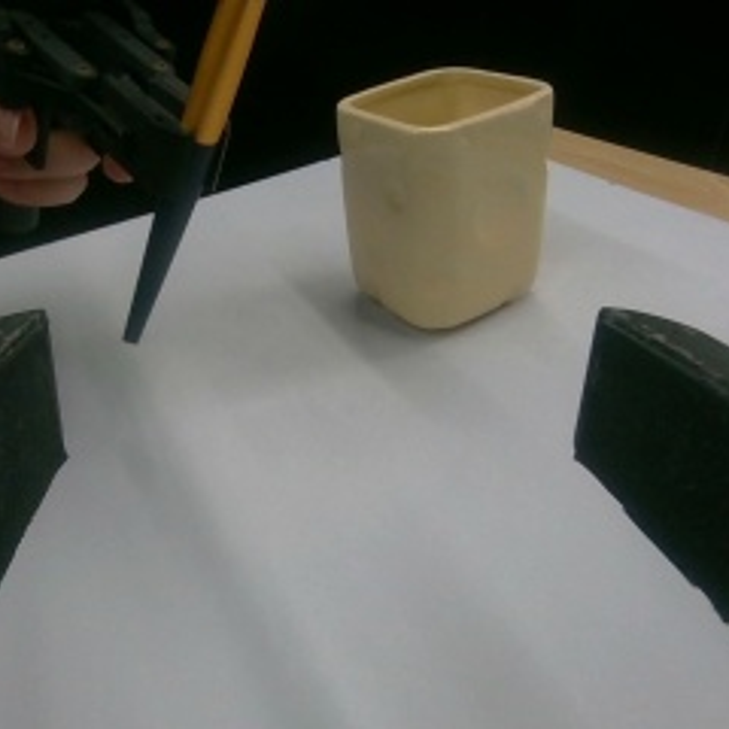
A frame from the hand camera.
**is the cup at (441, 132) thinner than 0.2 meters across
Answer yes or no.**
yes

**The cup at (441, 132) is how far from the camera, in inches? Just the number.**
11.1

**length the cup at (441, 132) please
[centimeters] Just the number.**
14.0

